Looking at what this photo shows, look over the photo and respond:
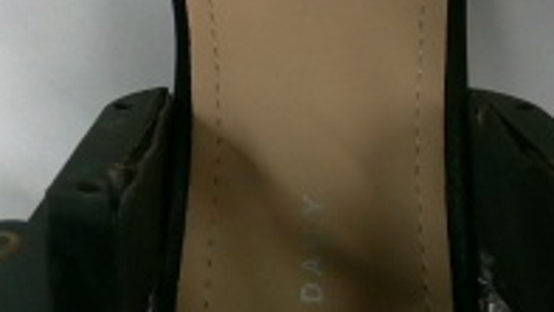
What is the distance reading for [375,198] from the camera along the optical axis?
0.272 feet

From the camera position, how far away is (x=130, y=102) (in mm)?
94

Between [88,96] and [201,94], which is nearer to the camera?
[201,94]

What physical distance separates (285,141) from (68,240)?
3.0 centimetres

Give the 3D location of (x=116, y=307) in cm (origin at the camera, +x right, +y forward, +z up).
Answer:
(-1.9, 7.3, -1.8)

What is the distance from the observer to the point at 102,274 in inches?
2.83

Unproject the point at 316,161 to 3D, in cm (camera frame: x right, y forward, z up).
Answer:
(0.5, 8.3, -0.1)

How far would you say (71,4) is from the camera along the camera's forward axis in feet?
0.42

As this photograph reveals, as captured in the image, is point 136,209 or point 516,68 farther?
point 516,68

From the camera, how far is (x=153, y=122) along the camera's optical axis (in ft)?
0.29

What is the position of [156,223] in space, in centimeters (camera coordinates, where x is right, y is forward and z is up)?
(-1.6, 8.3, -0.9)

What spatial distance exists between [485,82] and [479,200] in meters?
0.06

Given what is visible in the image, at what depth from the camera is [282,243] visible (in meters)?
0.08

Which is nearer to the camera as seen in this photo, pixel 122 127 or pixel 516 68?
pixel 122 127

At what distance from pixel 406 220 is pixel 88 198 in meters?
0.04

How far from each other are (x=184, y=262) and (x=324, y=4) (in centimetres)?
4.0

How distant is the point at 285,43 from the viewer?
8.4 cm

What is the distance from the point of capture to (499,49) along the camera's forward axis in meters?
0.14

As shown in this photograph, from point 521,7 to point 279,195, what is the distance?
0.08 metres

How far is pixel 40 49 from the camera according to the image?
0.13 meters

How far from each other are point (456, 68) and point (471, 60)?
2.15 inches
